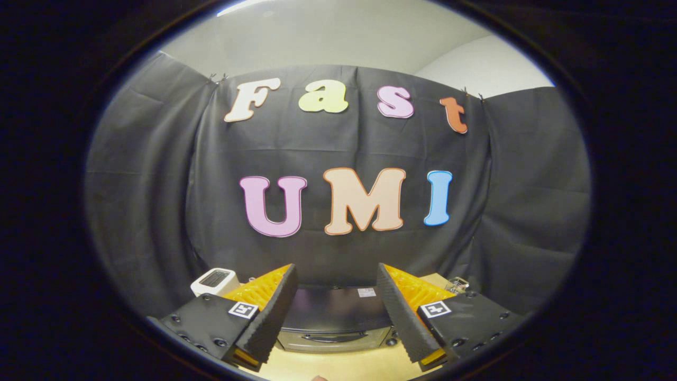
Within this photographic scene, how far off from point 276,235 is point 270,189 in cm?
23.7

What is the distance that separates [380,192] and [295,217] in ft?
1.268

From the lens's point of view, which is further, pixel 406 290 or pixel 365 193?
pixel 365 193

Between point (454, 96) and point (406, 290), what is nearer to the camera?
point (406, 290)

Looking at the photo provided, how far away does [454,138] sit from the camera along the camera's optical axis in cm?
79.6

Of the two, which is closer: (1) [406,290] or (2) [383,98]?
(1) [406,290]

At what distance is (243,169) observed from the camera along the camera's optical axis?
69.4 cm

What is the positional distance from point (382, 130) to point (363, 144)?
0.129 metres

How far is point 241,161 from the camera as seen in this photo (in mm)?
692

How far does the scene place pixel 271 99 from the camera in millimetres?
690

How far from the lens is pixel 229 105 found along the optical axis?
66.4 cm

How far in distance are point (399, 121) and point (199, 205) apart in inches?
44.67

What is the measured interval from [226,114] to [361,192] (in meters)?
0.859

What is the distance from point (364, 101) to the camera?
0.738 metres

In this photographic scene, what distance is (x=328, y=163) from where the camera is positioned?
723 millimetres

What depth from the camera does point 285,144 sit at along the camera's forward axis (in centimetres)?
70.4

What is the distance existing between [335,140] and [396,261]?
2.384 ft

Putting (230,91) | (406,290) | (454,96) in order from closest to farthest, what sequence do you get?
(406,290)
(230,91)
(454,96)

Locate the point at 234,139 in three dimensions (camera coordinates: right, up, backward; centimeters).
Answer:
(-52.4, 32.1, -68.1)

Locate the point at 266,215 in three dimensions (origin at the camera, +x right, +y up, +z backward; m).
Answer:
(-0.338, -0.089, -0.717)

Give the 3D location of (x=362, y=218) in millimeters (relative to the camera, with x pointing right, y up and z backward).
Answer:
(88, -106, -748)

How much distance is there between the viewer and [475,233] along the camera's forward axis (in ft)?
2.881

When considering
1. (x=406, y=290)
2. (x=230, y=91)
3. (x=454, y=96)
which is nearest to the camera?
(x=406, y=290)
